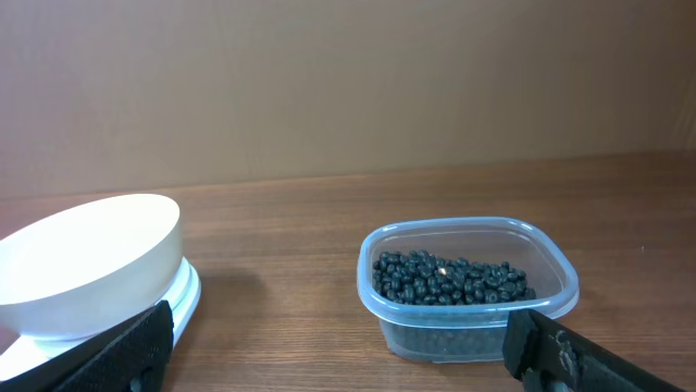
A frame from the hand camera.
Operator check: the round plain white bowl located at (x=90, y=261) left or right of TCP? Going by the photo, left.
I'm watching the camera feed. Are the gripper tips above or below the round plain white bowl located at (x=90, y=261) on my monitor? The gripper tips appear below the round plain white bowl located at (x=90, y=261) in the frame.
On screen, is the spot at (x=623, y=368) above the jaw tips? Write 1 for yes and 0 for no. 0.
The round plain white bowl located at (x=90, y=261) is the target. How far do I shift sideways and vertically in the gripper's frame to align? It's 26.9 cm left and 14.5 cm down in the gripper's frame.
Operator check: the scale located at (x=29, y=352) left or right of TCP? Going by the photo, left.
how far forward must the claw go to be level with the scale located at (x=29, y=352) 15.1 cm in the pointing direction.
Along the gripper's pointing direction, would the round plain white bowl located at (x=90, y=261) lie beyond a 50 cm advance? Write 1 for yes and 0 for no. 0
